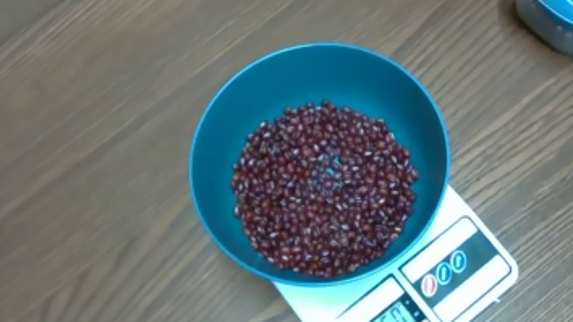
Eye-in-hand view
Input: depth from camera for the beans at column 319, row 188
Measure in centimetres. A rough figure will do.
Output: 39 cm.
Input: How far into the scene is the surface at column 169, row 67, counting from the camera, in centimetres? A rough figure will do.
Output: 51 cm.
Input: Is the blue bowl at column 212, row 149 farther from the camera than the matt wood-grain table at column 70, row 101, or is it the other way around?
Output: The matt wood-grain table.
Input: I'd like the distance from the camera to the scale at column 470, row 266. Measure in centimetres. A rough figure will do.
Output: 37 cm.
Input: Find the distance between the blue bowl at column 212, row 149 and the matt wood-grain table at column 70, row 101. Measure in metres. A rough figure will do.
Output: 0.21 m.
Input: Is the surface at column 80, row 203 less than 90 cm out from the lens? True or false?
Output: True.
